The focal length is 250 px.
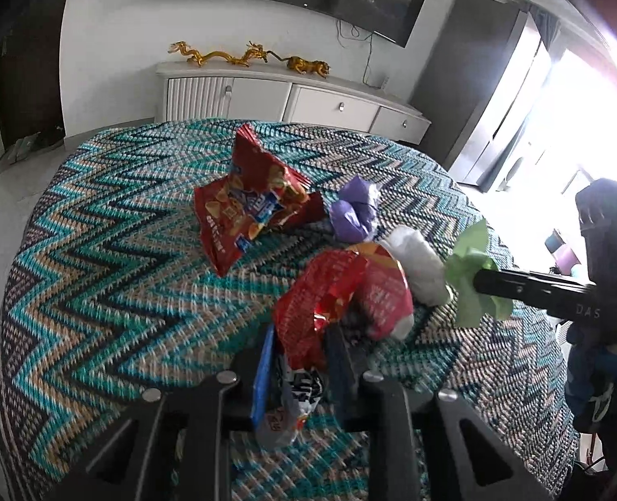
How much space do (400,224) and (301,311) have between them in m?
0.156

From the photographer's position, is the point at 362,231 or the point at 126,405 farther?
the point at 362,231

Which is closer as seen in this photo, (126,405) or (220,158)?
(126,405)

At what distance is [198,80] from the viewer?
80.1cm

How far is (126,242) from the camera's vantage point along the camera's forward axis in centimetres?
13.5

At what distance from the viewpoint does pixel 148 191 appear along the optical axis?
0.167 meters

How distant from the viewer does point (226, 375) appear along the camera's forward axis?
74 millimetres

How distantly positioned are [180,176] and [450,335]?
255 millimetres

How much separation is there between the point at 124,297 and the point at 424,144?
210.1 centimetres

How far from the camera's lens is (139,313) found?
4.35 inches

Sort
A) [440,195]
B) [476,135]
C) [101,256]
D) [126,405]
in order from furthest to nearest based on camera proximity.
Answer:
[476,135] → [440,195] → [101,256] → [126,405]

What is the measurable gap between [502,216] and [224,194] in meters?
2.681

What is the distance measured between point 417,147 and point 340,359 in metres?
2.103

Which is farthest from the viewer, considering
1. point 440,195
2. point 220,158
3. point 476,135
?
point 476,135

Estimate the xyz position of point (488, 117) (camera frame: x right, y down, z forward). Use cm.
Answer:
(130.4, -98.7, 126.9)

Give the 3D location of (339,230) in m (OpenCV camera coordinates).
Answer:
(0.021, -0.013, 0.165)

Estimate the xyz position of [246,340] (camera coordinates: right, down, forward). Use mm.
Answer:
(-32, 47, 122)

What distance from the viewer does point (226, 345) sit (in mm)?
117

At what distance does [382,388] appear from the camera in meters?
0.069

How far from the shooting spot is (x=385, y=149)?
0.360 metres

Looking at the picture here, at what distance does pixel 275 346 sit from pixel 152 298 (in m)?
0.075

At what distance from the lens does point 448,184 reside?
370 mm

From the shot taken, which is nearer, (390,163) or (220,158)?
(220,158)
